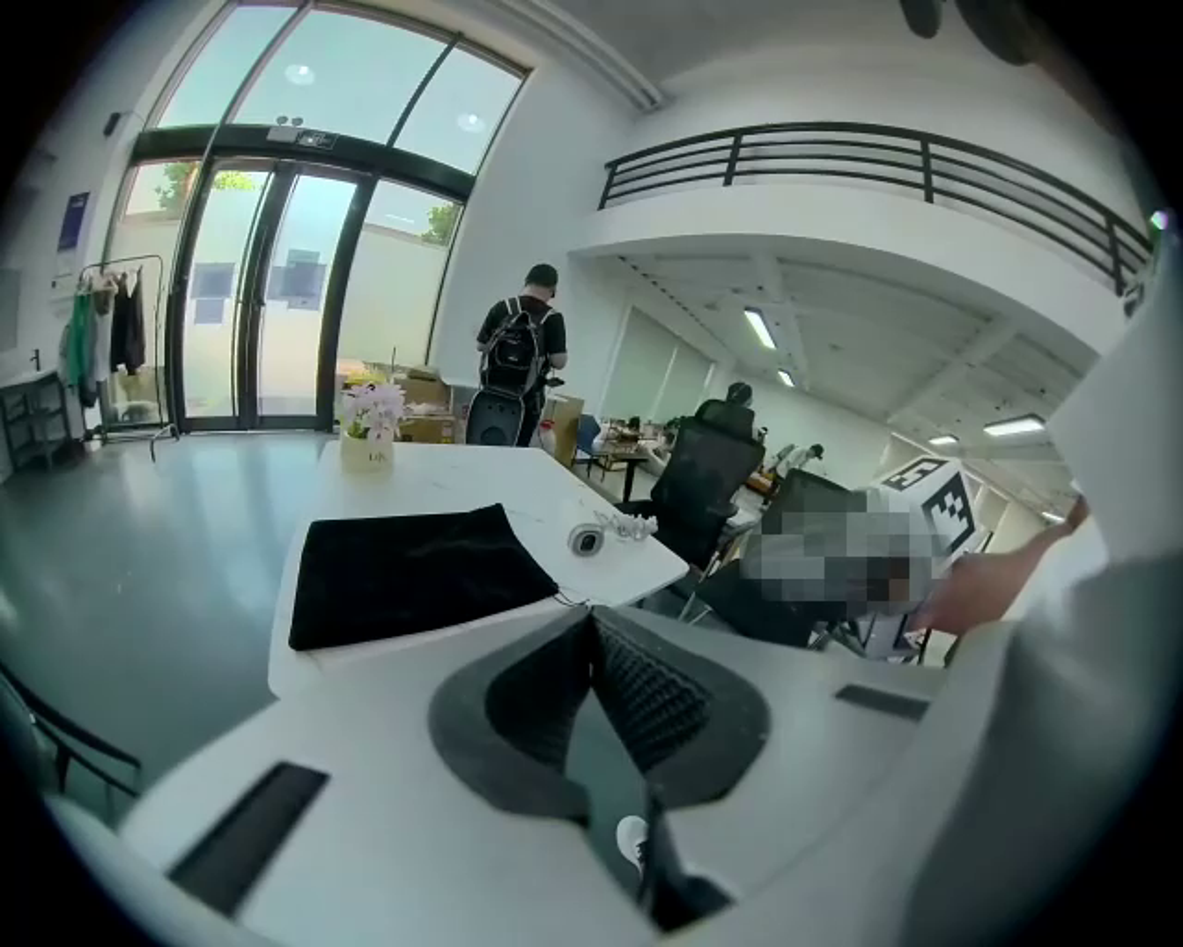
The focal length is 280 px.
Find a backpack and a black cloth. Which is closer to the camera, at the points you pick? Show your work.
Backpack: at (514, 354), depth ≈ 147.4 cm
Black cloth: at (389, 578), depth ≈ 32.2 cm
Depths: 32.2 < 147.4
Closer: black cloth
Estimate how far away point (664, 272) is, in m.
3.09
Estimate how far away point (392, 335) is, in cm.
225.0
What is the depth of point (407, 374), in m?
2.12
